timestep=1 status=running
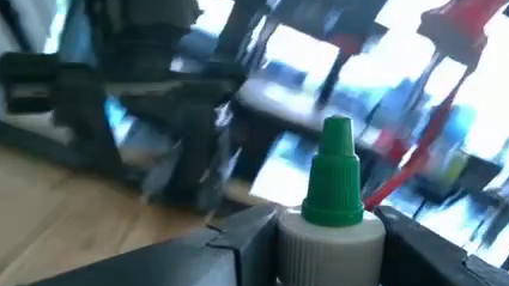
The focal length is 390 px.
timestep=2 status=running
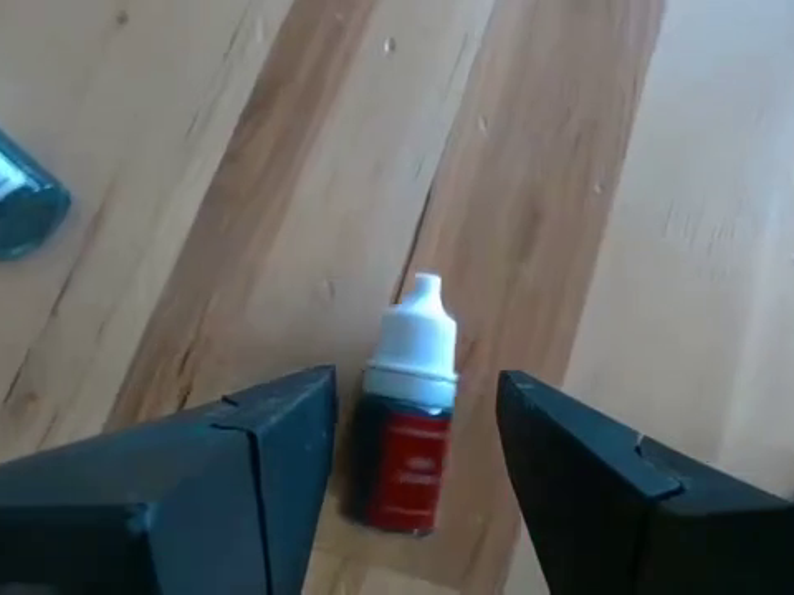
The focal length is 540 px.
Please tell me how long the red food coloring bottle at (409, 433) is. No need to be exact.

~0.05 m

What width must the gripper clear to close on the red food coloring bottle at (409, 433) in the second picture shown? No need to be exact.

~0.02 m

